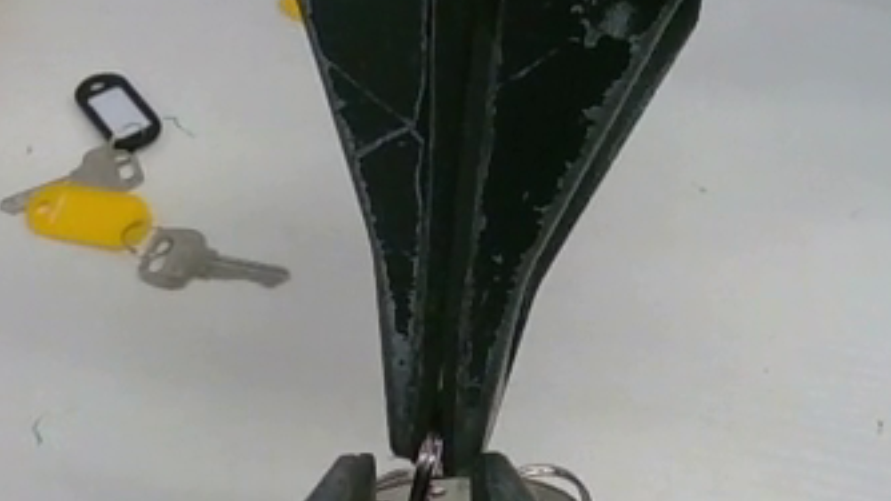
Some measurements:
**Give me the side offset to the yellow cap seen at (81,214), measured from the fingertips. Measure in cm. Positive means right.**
-12.4

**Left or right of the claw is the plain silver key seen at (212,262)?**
left

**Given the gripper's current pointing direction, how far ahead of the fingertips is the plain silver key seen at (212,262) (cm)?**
17.4

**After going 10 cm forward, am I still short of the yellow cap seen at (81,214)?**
Yep.

